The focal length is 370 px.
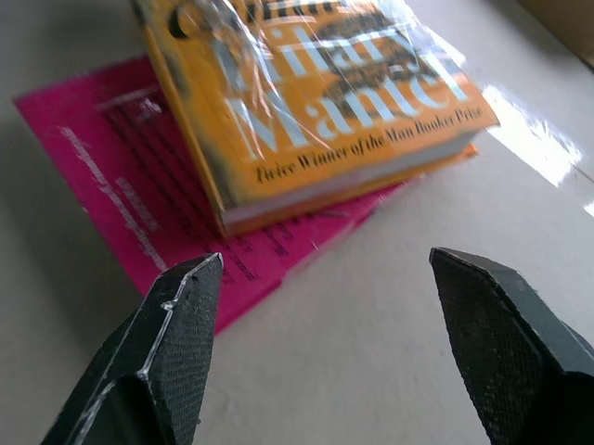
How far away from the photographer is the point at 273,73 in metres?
0.164

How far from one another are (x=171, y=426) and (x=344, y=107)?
0.469ft

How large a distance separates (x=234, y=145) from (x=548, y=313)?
0.117m

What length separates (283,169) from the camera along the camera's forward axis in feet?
0.481

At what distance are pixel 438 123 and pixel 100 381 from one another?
0.563ft

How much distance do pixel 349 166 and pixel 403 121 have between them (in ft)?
0.131

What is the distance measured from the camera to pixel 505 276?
0.074m

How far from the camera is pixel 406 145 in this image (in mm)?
166

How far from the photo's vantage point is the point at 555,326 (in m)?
0.062

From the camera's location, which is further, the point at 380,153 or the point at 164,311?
the point at 380,153

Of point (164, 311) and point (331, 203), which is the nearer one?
point (164, 311)

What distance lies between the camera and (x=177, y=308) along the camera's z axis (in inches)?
2.73

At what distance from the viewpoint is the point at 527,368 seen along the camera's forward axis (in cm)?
6.2

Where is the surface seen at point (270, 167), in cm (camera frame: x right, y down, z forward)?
(-0.9, -2.2, 14.6)

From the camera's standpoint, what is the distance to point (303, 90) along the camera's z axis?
165 mm

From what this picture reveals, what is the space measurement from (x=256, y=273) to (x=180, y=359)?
0.081 m

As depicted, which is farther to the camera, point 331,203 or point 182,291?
point 331,203

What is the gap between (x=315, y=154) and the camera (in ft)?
0.502

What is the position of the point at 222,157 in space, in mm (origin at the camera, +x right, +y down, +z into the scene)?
(-27, -25, 143)

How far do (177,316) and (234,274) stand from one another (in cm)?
7.9

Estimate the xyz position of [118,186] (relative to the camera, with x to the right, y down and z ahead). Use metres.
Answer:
(-0.074, -0.015, 0.156)
